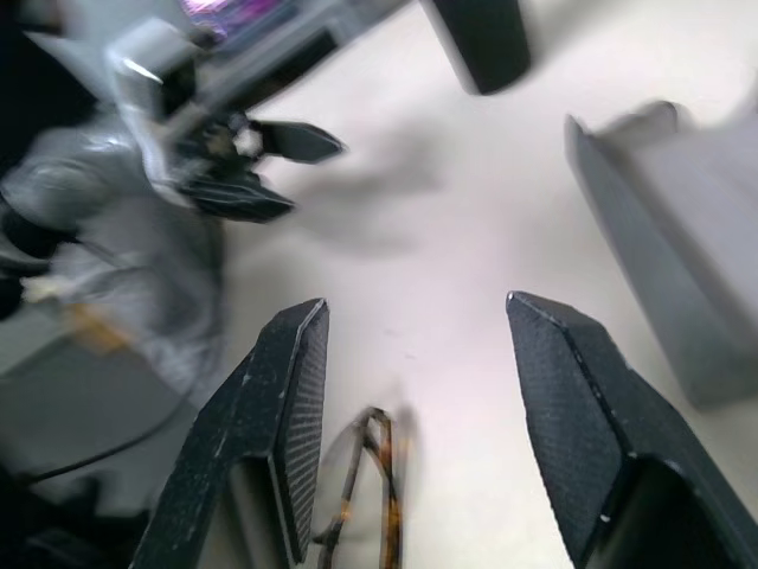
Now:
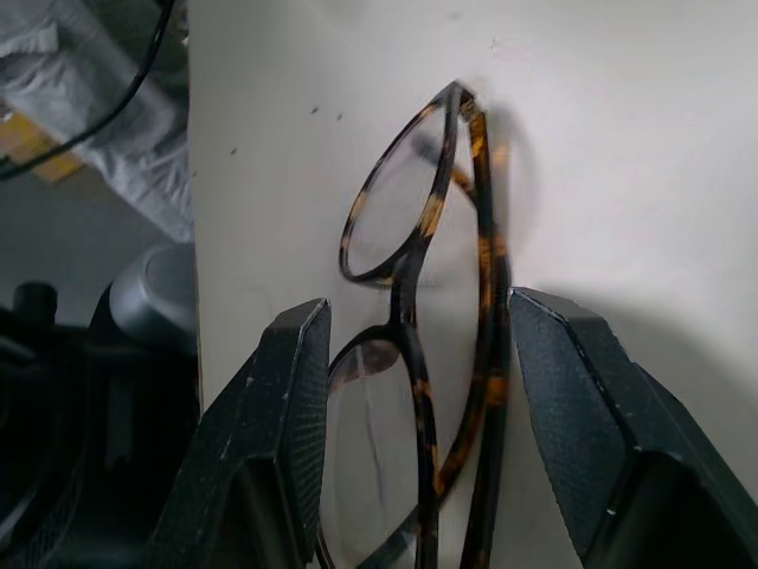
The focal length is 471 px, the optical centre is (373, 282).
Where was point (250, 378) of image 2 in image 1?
on the gripper
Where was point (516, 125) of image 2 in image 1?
[423, 454]
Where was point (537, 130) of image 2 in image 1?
[433, 461]
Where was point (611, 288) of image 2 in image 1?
out of view
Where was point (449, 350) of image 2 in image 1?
out of view
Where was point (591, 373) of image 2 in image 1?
on the gripper
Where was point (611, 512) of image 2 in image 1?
on the gripper
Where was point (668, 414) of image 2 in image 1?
on the gripper
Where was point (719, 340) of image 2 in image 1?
out of view
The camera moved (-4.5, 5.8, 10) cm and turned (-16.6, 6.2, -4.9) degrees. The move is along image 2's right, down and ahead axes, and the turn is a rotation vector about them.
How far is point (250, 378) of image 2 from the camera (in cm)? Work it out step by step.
Match in image 1: it moves with the camera, so can't triangulate
Estimated depth ≈ 7.0 cm
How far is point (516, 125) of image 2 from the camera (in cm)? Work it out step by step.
Match in image 1: (423, 454)
Lens distortion: small
With the camera's turn undone = (423, 454) rotated by (16.6, -6.2, 4.9) degrees = (362, 311)
Parallax in y = 311 − 125 = 186 px
Pixels from centre = 311 − 282 = 29 px
Depth = (focal length × move down − pixels from centre × move ahead) ÷ parallax = (471 × 5.8 − 29 × 10) ÷ 186 = (2731.8 − 290) ÷ 186 = 2441.8 ÷ 186 = 13.1 cm
